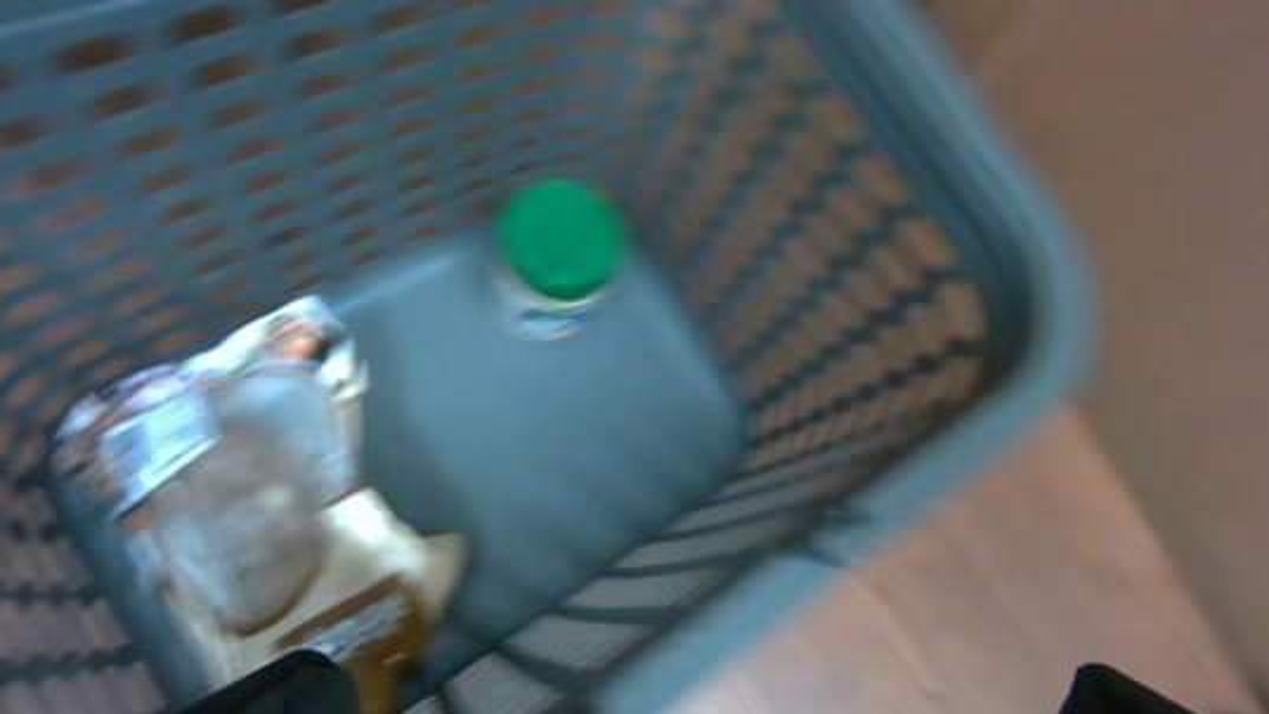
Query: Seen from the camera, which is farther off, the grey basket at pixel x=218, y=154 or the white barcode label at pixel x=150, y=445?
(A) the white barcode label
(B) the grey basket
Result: A
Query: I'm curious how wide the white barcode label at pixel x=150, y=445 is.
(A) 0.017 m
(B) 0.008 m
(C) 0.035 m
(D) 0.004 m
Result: C
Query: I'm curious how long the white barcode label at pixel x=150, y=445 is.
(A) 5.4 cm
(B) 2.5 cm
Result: A
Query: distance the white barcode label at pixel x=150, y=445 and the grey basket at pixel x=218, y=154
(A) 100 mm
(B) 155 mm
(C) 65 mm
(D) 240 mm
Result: B
